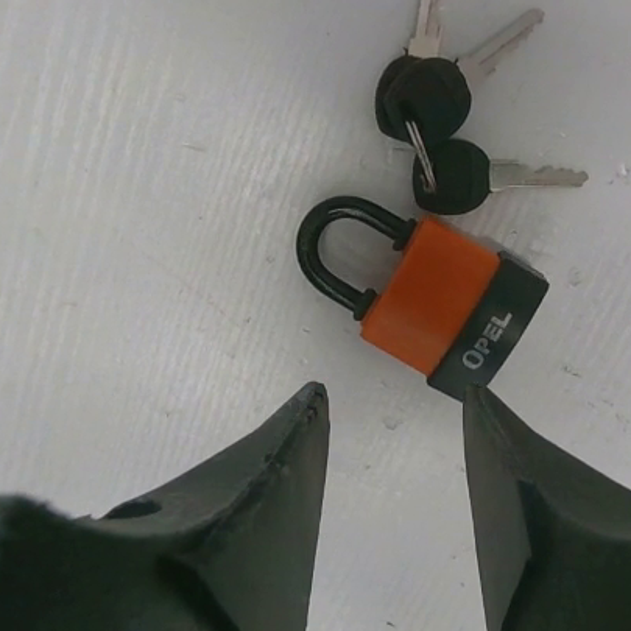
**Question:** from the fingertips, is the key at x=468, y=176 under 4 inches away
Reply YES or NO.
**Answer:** YES

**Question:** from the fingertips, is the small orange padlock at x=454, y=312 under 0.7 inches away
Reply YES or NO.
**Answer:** NO

